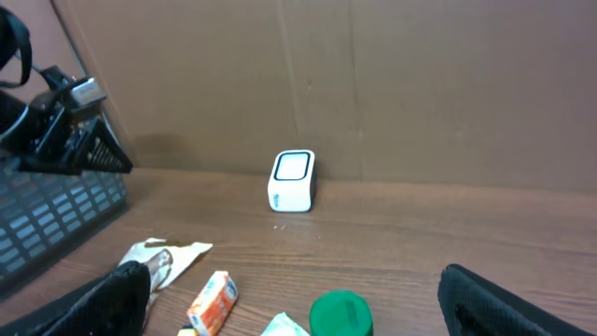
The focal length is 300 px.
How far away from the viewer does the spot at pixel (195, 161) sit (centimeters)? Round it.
~91 centimeters.
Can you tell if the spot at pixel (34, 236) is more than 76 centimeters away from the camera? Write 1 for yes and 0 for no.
0
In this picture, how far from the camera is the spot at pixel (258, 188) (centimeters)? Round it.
~75 centimeters.
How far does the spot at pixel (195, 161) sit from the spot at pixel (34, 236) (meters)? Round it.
~0.42 meters.
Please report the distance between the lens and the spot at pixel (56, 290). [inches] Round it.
~21 inches.
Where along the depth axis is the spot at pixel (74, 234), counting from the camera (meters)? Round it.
~0.63 meters.
